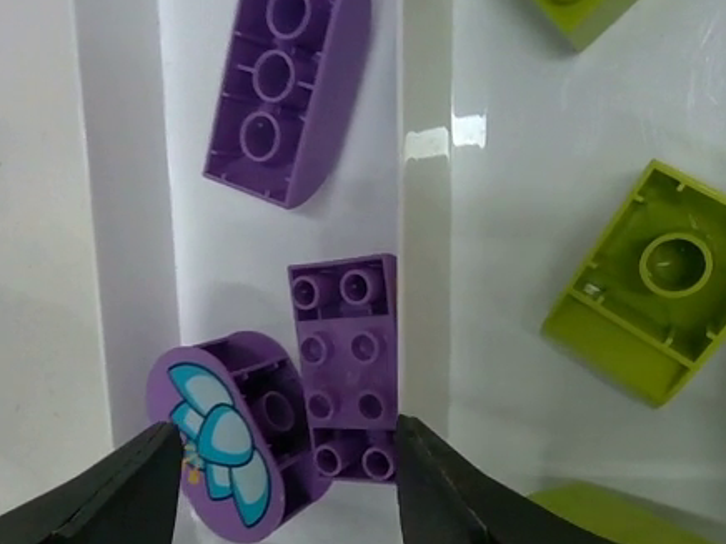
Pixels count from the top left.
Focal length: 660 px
### Which would be the incorrect pick if the instruction was 'take the one on the right in this view', the purple brick @ x=303, y=15 or the lime green brick @ x=685, y=260?
the purple brick

### Would shifting the purple brick @ x=303, y=15 to the left, in the camera's view, reduce its clearance from the lime green brick @ x=685, y=260?
no

